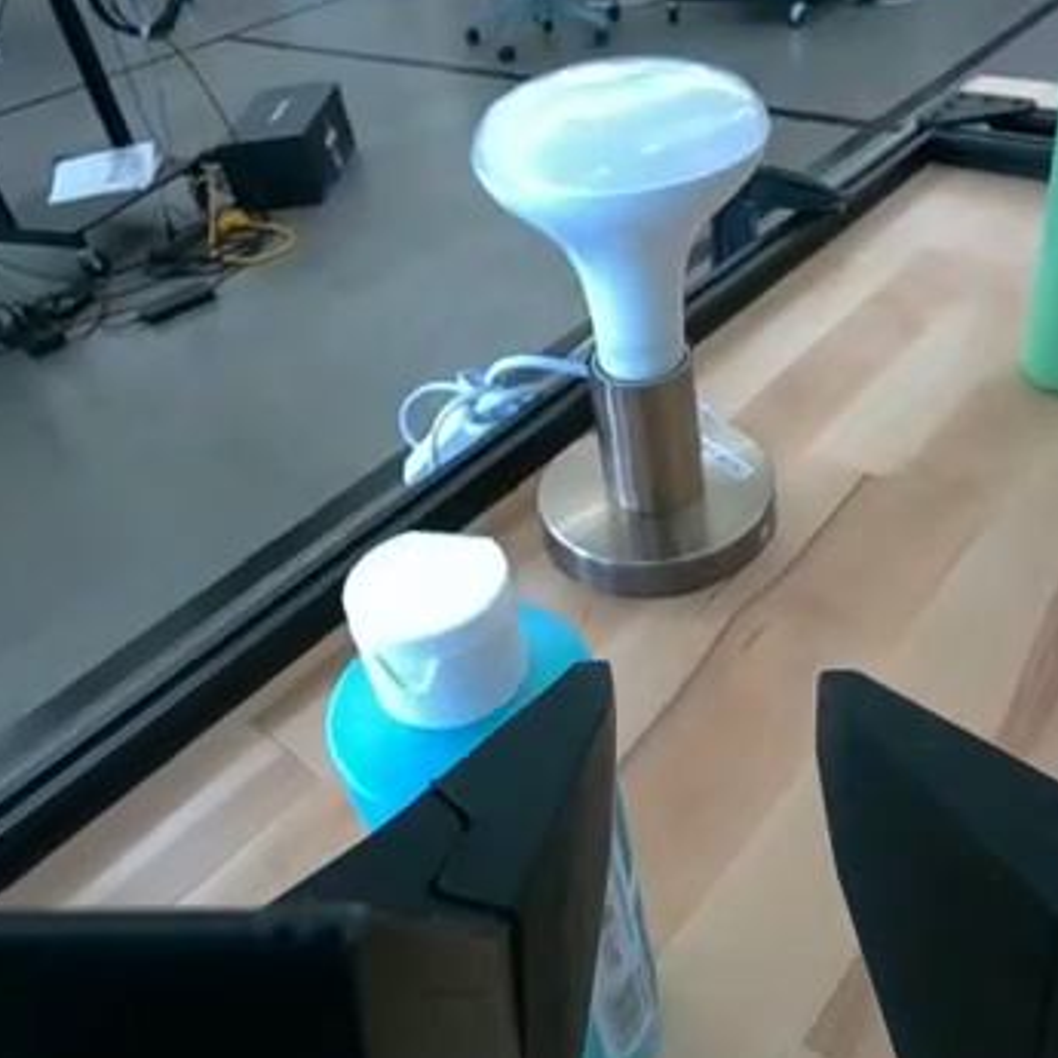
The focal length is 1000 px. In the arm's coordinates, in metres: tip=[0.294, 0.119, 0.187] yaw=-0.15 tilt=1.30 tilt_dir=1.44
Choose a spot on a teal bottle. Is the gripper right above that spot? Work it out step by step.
Teal bottle: pixel (427, 676)
Going straight down, the gripper lands: below the image
Gap right in the image ~ -0.044 m
Gap up in the image ~ 0.036 m
Image right, in the arm's axes = (cos(yaw), sin(yaw)) = (cos(-0.15), sin(-0.15)) = (0.989, -0.149)
Image up, in the arm's axes = (-sin(yaw), cos(yaw)) = (0.149, 0.989)
Move = gap right * image right + gap up * image up = -0.044 * (0.989, -0.149) + 0.036 * (0.149, 0.989) = (-0.038, 0.042) m
Goal = tip + move = (0.294, 0.119) + (-0.038, 0.042) = (0.256, 0.161) m
Distance to move = sqrt((-0.038)**2 + 0.042**2) = 0.057 m
Lined up (within 0.02 m)? 0.057 >= 0.02, so no
